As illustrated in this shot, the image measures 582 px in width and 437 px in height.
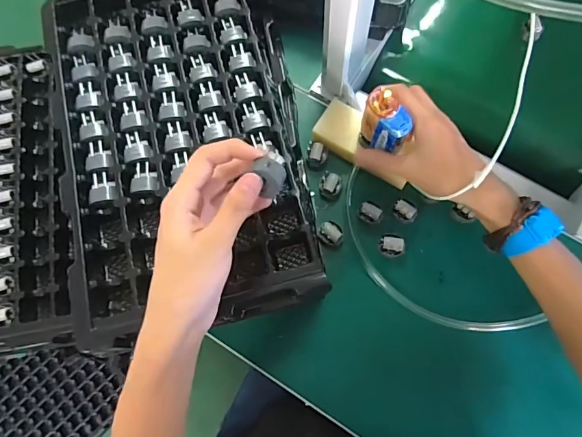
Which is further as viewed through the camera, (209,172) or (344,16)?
(344,16)

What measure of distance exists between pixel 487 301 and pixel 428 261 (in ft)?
0.226

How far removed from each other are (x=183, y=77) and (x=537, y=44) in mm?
446

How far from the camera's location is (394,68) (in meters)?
0.661

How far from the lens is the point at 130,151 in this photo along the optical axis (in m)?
0.381

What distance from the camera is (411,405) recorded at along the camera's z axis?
40.9 centimetres

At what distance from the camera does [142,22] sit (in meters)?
0.414

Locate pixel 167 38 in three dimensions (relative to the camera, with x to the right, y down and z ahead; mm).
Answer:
(-123, -180, 410)

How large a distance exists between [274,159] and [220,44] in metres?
0.190

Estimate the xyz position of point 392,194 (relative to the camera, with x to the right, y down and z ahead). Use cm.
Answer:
(11.5, -2.7, 46.0)

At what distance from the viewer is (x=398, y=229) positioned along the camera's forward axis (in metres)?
0.449

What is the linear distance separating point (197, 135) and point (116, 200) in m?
0.092

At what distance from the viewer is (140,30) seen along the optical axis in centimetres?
41.1

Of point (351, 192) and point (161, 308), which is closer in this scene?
point (161, 308)

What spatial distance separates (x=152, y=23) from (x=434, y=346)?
433mm

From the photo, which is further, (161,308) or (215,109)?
(215,109)

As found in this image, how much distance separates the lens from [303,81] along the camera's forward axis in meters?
0.506

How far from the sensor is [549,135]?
1.782ft

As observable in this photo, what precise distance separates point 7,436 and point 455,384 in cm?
122.0

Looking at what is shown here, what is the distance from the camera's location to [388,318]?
0.433 meters

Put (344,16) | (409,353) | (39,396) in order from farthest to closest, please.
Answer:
(39,396), (409,353), (344,16)

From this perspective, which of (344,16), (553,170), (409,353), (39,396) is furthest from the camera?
(39,396)

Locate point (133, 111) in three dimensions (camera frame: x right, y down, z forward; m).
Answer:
(-0.149, -0.102, 0.391)
